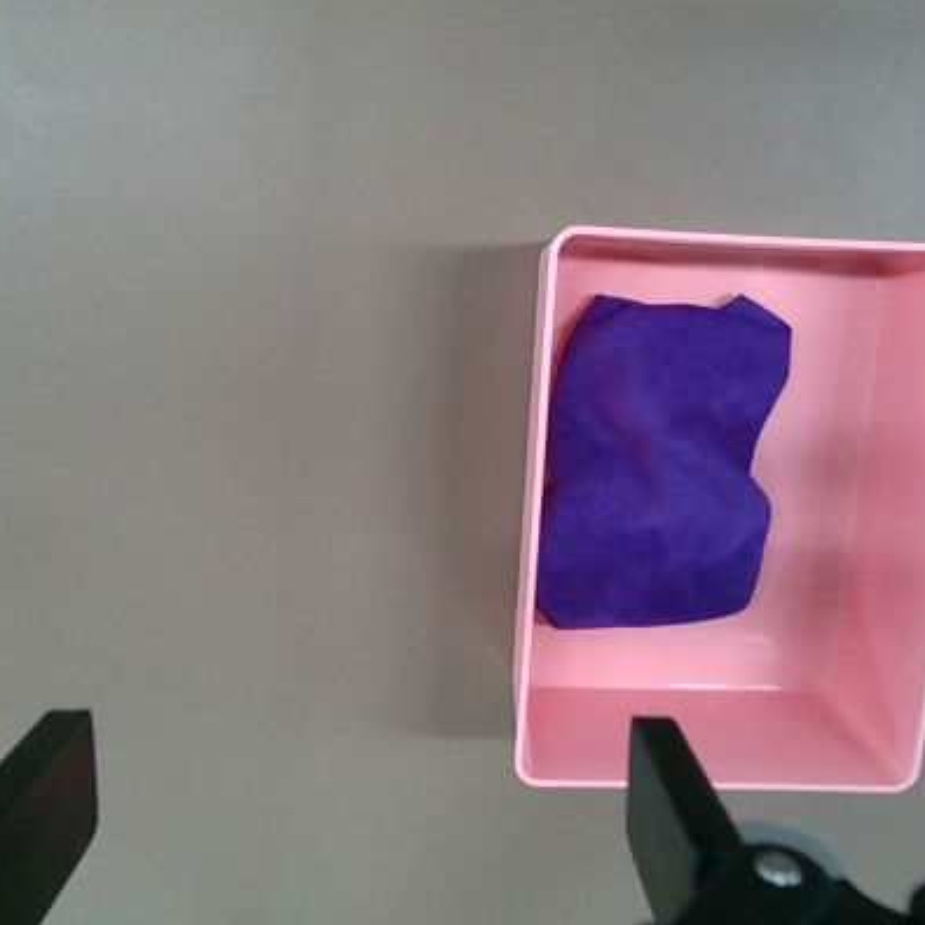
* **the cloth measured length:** 21.1cm
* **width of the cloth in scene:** 13.0cm
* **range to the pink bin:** 62.7cm
